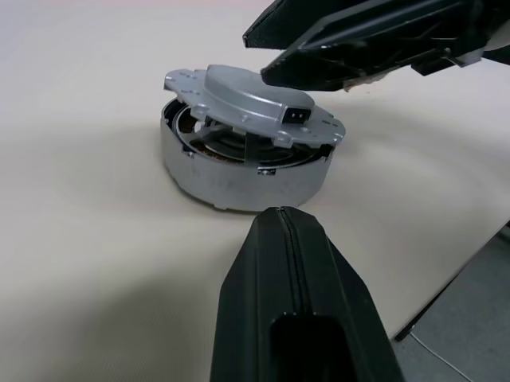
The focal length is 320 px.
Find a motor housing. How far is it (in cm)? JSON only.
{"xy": [240, 170], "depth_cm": 13.1}
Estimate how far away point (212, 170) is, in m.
0.136
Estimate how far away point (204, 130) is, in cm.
14.3
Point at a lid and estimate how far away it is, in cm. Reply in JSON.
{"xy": [253, 104], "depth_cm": 12.8}
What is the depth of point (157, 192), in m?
0.157
